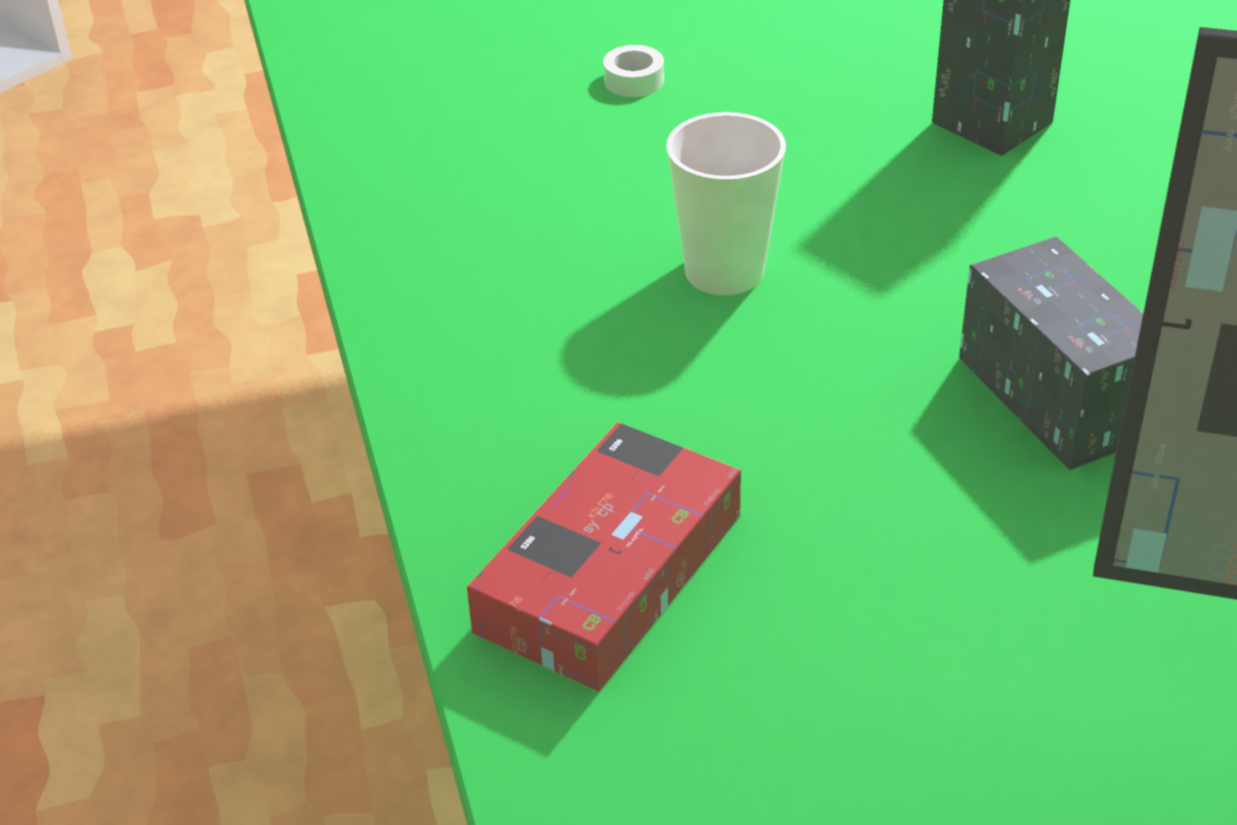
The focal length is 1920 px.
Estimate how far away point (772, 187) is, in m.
1.293
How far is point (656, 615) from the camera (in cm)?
111.5
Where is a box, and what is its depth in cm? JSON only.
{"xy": [605, 554], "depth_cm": 110.3}
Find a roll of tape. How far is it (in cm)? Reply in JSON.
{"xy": [633, 80], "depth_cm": 153.1}
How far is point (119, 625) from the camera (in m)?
1.996
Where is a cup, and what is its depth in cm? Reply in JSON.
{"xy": [725, 204], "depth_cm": 128.3}
